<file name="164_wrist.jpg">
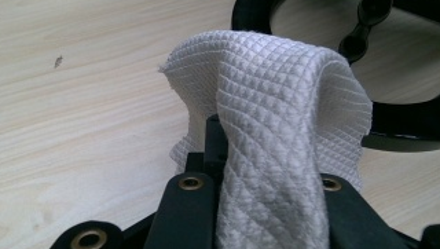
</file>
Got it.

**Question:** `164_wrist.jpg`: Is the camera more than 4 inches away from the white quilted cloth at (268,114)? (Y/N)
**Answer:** N

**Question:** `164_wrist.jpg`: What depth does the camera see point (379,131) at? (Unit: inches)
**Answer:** 8.8

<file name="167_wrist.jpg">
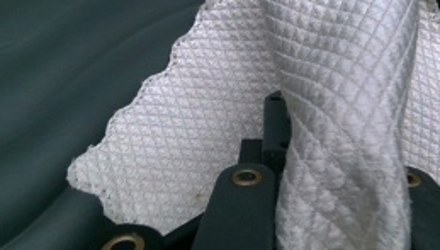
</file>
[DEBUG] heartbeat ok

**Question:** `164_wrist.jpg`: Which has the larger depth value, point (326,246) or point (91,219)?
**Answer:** point (91,219)

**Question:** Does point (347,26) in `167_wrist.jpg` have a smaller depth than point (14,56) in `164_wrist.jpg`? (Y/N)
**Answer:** Y

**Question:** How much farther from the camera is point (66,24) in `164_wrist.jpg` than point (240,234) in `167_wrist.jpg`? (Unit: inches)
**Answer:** 9.6

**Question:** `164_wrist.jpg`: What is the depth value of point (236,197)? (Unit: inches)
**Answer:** 2.8

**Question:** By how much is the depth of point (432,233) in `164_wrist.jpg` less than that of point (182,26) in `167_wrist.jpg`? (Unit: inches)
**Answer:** 5.0

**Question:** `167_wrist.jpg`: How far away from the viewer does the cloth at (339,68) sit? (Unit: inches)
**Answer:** 2.9

